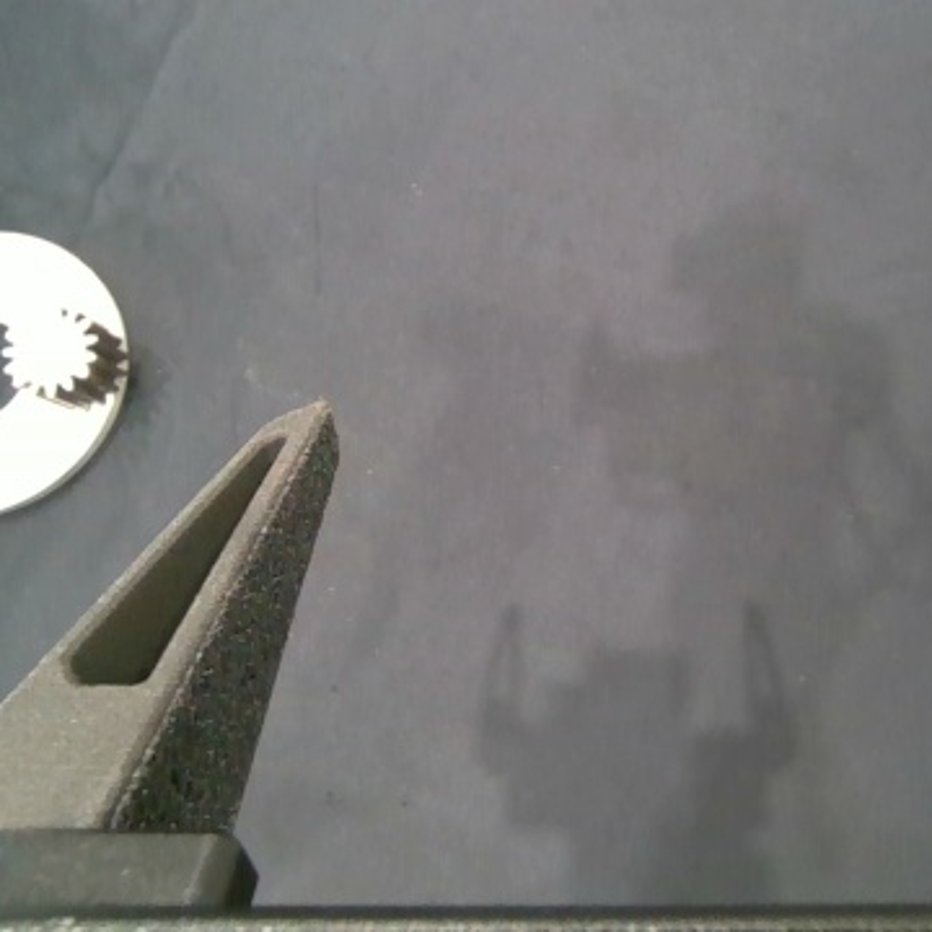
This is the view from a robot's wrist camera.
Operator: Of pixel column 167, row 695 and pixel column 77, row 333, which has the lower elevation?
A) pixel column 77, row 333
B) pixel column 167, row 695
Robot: A
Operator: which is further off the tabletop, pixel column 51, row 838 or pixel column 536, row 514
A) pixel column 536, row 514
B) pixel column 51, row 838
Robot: B
